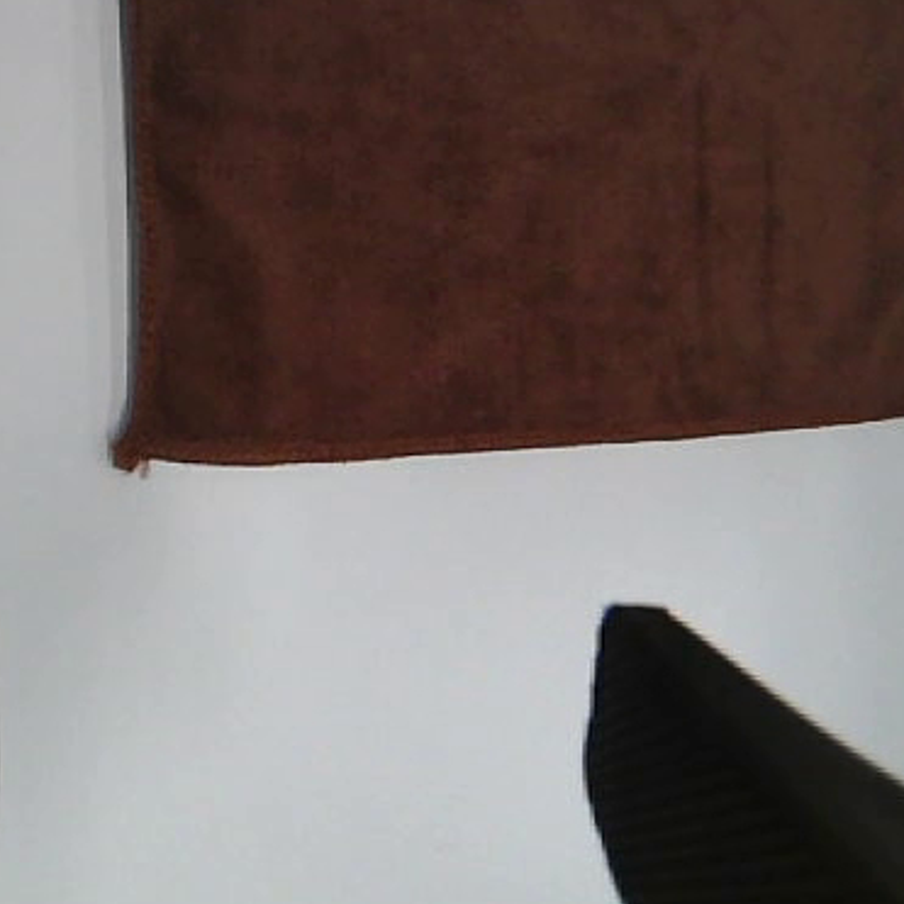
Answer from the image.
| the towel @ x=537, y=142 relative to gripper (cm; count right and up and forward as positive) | 7, 2, 22 |
